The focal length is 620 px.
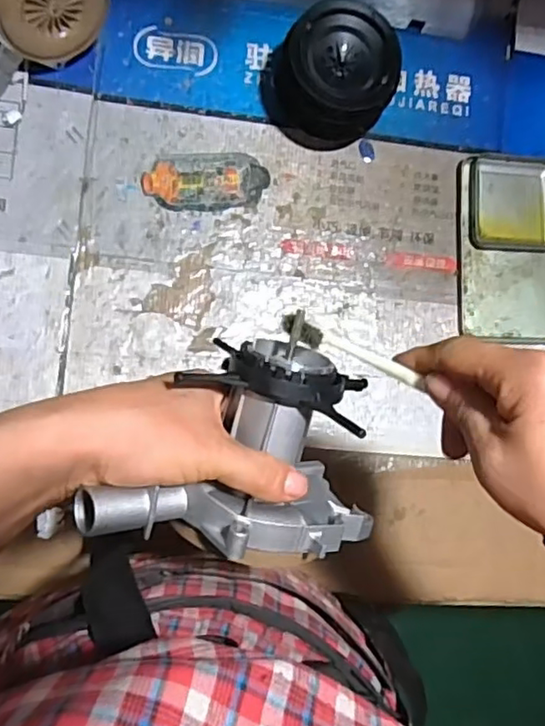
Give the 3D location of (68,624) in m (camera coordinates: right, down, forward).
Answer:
(-0.110, 0.141, 0.331)

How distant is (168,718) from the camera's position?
8.24 inches

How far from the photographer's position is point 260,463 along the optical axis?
1.019 ft

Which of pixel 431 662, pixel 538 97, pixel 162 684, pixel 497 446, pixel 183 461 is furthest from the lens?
pixel 431 662

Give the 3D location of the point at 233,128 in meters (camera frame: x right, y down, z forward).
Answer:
(-0.039, -0.234, 0.620)

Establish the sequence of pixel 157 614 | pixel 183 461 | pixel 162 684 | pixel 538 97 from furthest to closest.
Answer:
pixel 538 97
pixel 157 614
pixel 183 461
pixel 162 684

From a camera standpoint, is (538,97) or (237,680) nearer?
(237,680)

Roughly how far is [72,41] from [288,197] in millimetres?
239

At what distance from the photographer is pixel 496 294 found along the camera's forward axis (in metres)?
0.64

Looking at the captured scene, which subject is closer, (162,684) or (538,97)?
(162,684)

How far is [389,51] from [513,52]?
0.20 metres

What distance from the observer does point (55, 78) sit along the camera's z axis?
0.60 metres

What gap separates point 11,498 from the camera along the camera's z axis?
10.88 inches

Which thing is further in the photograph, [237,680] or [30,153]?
[30,153]

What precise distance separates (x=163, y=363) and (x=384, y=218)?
0.27 m

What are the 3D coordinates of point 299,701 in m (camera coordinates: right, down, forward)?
(0.010, 0.132, 0.238)

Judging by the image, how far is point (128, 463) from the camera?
288 millimetres

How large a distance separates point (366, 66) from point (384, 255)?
0.18 m

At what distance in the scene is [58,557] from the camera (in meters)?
0.56

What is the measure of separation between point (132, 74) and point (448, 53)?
326 mm

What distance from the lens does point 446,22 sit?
635 mm

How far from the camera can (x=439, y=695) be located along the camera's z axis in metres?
1.26

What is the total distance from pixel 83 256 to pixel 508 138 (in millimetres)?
452
